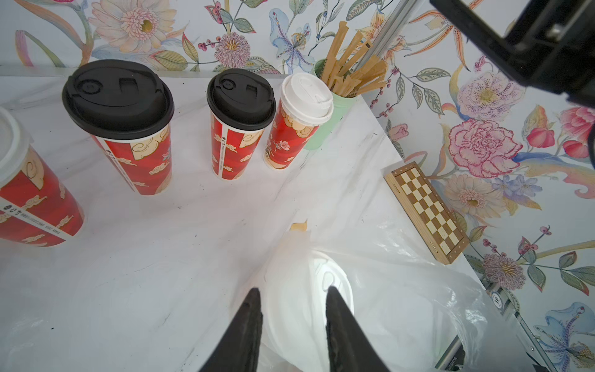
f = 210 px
Prompt: Estimate the camera's range to the spot at pixel x=132, y=350.
A: 0.42m B: 0.25m C: 0.70m
Response: B

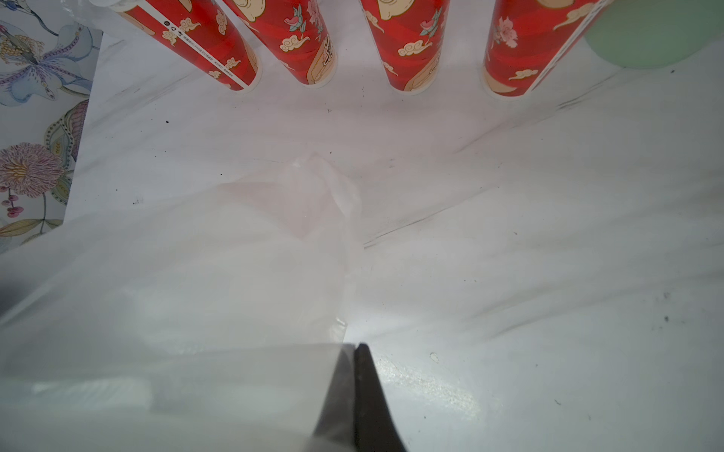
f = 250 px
Prompt: Estimate the camera's range to the spot at pixel x=67, y=342.
A: 0.18m B: 0.39m
Response: B

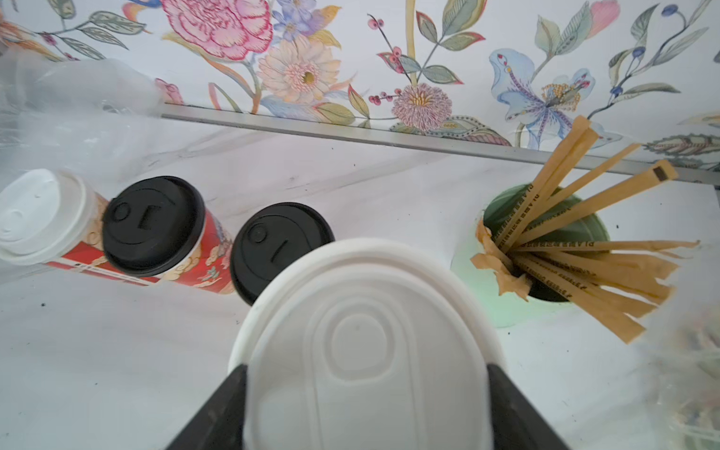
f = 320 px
Prompt: Estimate the camera's range to the spot at pixel x=7, y=289.
A: 0.46m B: 0.84m C: 1.53m D: 0.25m
Response: A

